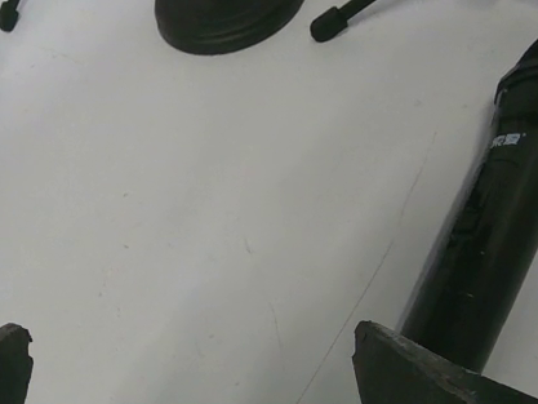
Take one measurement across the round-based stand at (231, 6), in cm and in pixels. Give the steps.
Physical span ≈ 10.4 cm
Endpoints: (155, 6), (299, 6)
Apparent span = 299 - 155 = 144 px
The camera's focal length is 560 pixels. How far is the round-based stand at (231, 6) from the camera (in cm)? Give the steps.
Depth = focal length * physical span / apparent span = 560 * 10.4 / 144 = 40.4 cm
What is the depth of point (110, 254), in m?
0.32
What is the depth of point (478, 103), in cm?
30.1
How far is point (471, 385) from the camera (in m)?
0.10
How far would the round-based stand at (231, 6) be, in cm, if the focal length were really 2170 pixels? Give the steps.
Depth = focal length * physical span / apparent span = 2170 * 10.4 / 144 = 156.7 cm
